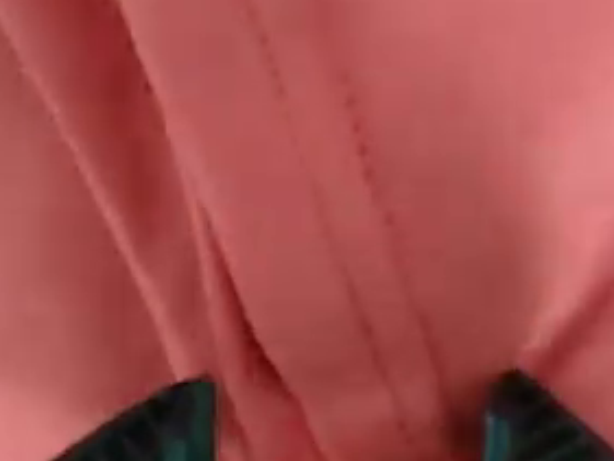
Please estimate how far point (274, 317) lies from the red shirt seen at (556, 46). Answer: 4.3 centimeters.
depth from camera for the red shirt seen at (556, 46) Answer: 10.2 centimeters.
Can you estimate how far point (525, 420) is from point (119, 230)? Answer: 5.1 centimeters.
